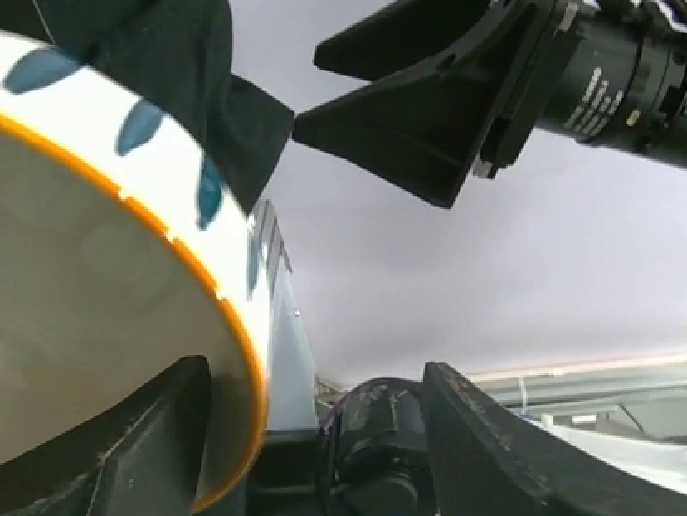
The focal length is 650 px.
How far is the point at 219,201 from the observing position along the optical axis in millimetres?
104

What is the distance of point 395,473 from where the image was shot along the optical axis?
0.376m

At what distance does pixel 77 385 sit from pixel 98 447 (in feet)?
0.238

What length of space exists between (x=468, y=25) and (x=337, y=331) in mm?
475

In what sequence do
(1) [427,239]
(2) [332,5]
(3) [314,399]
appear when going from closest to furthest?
1. (2) [332,5]
2. (1) [427,239]
3. (3) [314,399]

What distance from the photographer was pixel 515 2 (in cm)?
23.8

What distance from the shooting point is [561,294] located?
714mm

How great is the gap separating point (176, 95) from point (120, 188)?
0.296 meters

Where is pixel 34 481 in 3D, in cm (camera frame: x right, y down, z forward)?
(-3.8, 2.7, 7.6)

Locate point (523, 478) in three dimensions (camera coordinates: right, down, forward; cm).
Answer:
(2.3, 2.8, 8.1)

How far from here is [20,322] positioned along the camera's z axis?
14.8cm

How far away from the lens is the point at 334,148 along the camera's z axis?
299mm

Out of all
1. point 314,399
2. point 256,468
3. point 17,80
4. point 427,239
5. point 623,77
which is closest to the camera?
point 17,80

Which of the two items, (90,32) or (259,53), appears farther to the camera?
(259,53)

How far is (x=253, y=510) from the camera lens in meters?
0.414

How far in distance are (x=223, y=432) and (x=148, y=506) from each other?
39 mm

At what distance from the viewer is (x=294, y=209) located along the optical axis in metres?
0.654

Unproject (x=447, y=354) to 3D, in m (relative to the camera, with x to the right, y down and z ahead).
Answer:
(0.123, 0.115, 0.776)

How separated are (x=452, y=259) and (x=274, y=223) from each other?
18.9cm

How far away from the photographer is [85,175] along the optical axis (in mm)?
86

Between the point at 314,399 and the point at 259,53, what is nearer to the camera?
the point at 259,53

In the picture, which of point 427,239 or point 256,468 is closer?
point 256,468

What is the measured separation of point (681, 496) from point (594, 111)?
0.786 feet
